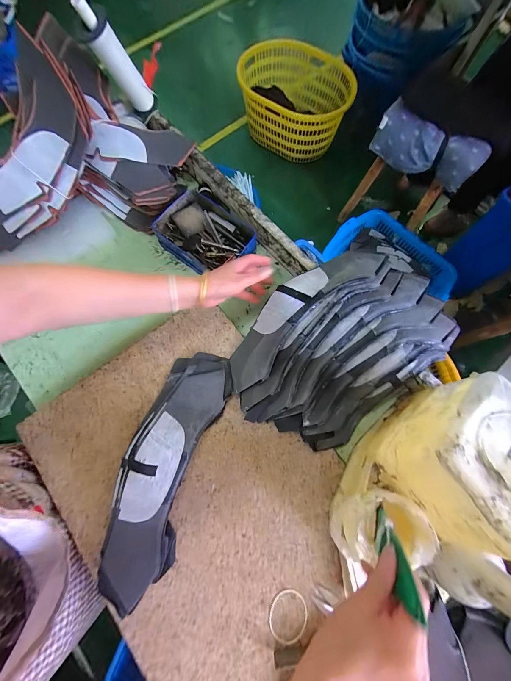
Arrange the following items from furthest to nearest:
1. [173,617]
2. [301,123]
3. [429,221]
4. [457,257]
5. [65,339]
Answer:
[429,221] > [301,123] > [457,257] > [65,339] > [173,617]

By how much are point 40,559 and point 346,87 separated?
214.3 cm

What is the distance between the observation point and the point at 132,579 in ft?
1.201

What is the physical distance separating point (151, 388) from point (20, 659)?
301 millimetres

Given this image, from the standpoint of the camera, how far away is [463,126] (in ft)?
3.401

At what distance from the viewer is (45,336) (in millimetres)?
495

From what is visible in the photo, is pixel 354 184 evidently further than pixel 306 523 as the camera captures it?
Yes

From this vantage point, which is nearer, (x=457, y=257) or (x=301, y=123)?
(x=457, y=257)

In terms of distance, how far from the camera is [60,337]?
0.500m

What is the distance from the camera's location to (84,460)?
423 mm

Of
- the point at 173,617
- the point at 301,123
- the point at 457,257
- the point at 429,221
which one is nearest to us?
the point at 173,617

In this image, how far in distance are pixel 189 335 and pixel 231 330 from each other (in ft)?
0.248

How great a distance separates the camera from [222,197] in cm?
53.9

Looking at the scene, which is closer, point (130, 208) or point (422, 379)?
point (422, 379)

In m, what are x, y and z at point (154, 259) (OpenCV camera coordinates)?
(-0.207, -0.166, 0.543)

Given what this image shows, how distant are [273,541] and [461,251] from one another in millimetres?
1329

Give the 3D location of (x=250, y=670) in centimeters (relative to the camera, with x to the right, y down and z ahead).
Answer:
(-0.7, 43.9, 35.3)

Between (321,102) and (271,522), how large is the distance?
208.0cm

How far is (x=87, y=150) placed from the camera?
474 millimetres

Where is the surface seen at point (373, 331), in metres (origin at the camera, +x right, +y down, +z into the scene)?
(0.181, -0.014, 0.406)

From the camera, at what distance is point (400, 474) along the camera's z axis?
0.333 m

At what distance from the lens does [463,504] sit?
26.9cm

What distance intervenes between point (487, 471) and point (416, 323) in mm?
217
